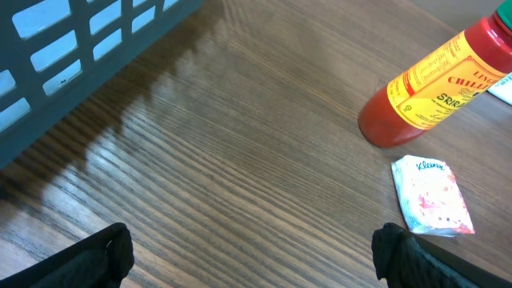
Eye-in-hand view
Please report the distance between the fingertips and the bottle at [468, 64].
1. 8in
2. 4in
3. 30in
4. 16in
1.
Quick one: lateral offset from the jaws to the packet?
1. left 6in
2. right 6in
2.
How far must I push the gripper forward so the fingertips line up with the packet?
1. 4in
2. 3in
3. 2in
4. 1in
1.
